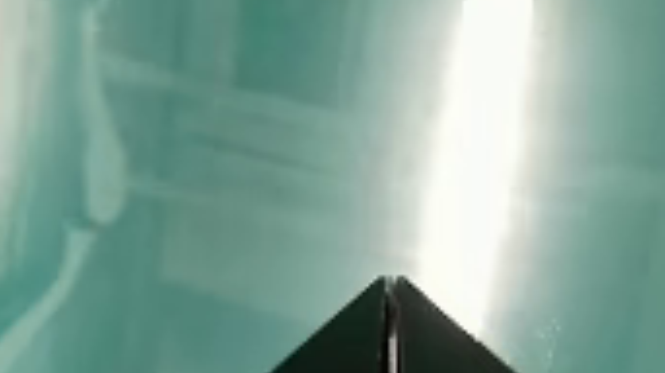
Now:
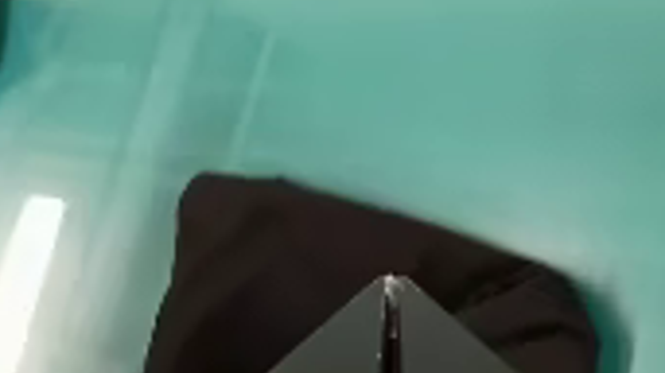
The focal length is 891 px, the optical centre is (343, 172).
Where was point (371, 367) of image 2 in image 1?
on the gripper
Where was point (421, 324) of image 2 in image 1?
on the gripper
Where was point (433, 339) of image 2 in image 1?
on the gripper
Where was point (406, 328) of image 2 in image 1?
on the gripper
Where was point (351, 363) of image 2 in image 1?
on the gripper
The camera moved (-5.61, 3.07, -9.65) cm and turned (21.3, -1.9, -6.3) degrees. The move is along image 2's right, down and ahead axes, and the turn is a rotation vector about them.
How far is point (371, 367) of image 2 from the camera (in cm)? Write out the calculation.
In image 1: it moves with the camera, so can't triangulate
Depth ≈ 12.7 cm
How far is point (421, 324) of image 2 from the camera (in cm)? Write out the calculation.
In image 1: it moves with the camera, so can't triangulate
Depth ≈ 14.4 cm
